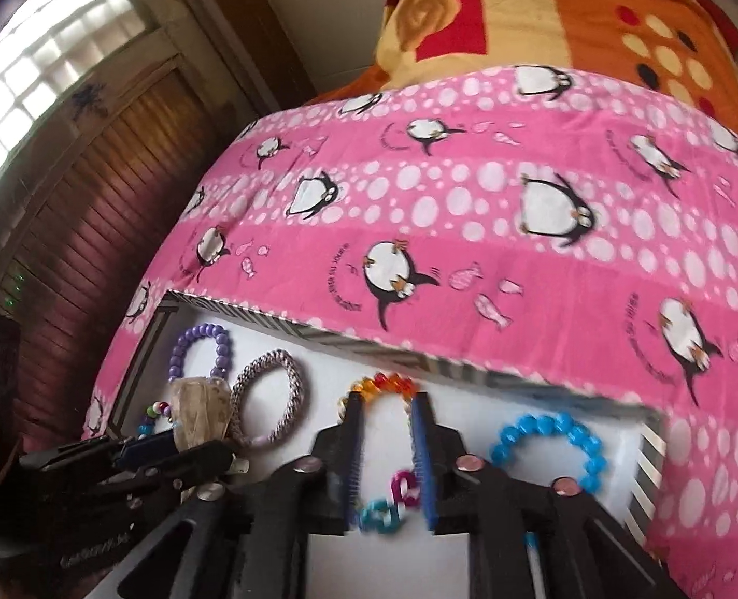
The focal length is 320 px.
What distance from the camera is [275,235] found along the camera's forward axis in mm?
260

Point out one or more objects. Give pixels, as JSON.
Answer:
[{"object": "blue bracelet", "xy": [550, 436]}, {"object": "wooden shuttered wall", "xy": [83, 224]}, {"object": "box", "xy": [648, 452]}, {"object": "rainbow crystal bracelet", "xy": [384, 384]}]

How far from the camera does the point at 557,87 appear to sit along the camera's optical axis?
18.8cm

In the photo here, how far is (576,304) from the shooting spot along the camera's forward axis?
15.1 centimetres

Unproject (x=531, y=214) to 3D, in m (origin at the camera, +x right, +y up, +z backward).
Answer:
(0.103, 0.056, -0.180)

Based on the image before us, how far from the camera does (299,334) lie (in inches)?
6.74

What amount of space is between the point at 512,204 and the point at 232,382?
8.66 inches

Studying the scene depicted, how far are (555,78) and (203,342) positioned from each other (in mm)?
366

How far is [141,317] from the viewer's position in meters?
0.272

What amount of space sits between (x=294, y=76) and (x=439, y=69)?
1.461ft

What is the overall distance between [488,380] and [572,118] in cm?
21.7

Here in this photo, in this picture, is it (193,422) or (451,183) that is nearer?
(193,422)

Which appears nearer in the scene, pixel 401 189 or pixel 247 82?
pixel 401 189

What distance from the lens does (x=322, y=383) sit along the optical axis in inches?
6.87

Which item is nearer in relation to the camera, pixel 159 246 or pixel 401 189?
pixel 401 189

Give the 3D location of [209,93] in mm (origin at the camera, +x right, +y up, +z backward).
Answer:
(-294, 381, -443)

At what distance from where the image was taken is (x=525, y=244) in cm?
17.6

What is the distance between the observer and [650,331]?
0.411 feet
